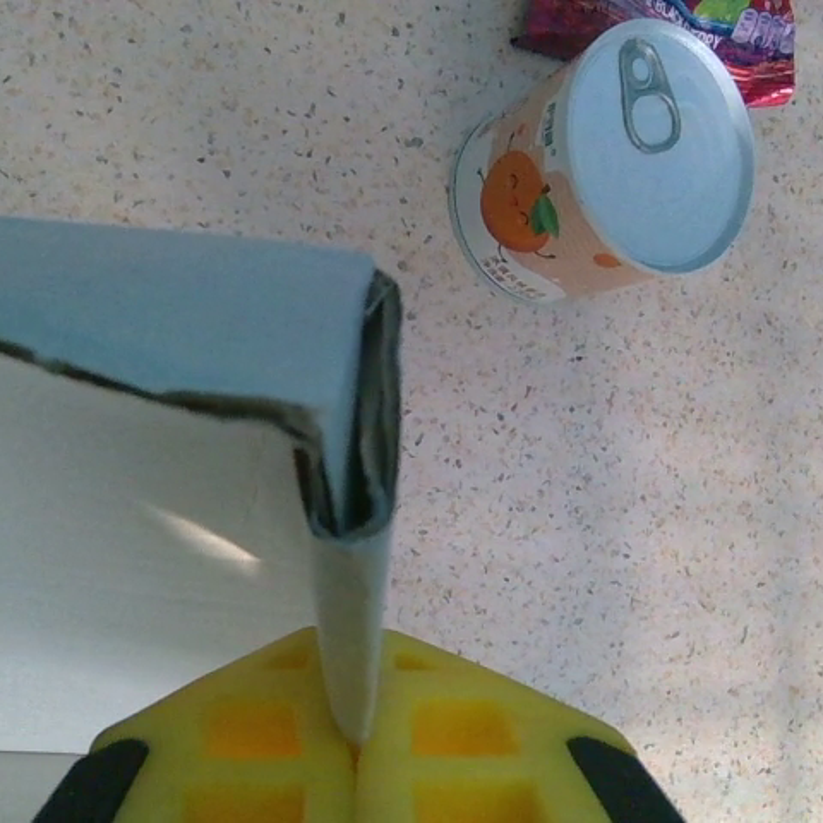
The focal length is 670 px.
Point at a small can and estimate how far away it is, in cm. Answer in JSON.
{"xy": [611, 180], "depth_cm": 19.1}
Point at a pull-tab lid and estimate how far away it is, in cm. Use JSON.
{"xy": [660, 146], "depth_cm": 19.9}
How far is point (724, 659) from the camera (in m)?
0.292
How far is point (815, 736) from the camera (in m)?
0.314
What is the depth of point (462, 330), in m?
0.242
